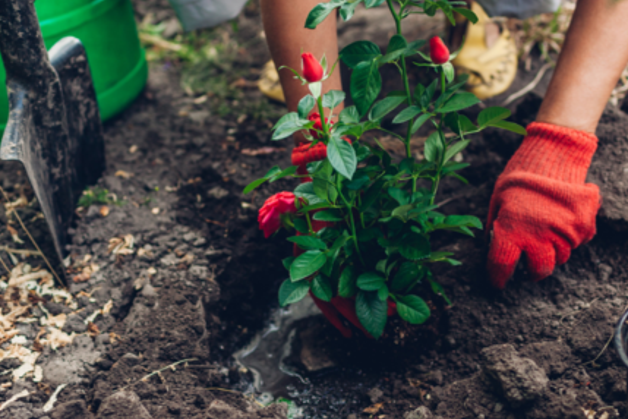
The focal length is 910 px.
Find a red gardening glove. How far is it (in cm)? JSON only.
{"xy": [542, 202], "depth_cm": 75.3}
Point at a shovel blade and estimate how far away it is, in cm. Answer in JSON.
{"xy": [47, 115], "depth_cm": 87.7}
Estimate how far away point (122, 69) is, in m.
1.045
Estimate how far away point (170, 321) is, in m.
0.803
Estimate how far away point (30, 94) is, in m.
0.862
